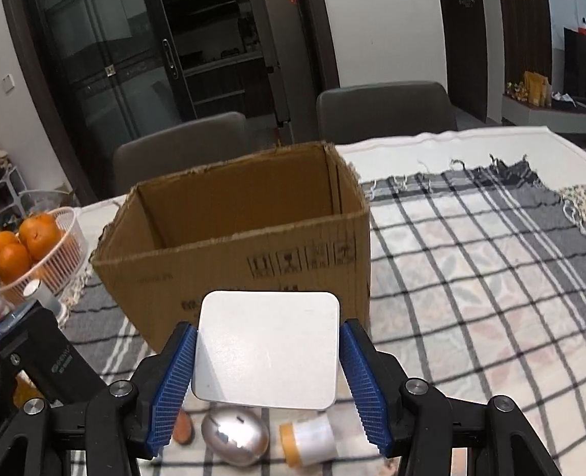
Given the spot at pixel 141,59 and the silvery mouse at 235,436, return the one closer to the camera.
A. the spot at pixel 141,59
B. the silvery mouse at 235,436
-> B
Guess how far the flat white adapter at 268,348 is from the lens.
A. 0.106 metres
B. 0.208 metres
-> A
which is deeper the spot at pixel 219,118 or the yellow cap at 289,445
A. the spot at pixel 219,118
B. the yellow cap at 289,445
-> A
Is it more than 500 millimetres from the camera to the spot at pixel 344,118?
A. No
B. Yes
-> B
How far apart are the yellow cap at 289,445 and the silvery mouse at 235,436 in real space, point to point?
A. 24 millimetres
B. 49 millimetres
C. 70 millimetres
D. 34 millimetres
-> B
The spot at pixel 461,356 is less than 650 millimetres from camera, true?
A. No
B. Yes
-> B
